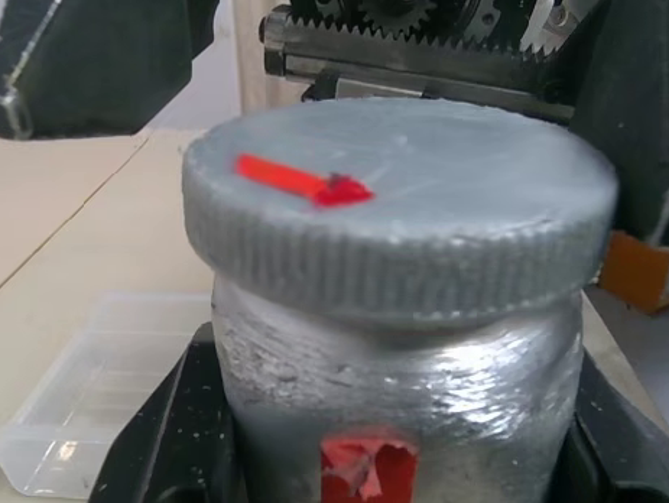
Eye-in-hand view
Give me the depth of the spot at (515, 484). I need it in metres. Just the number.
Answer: 0.062
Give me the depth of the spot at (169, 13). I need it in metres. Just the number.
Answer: 0.091
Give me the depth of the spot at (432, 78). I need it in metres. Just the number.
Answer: 0.118
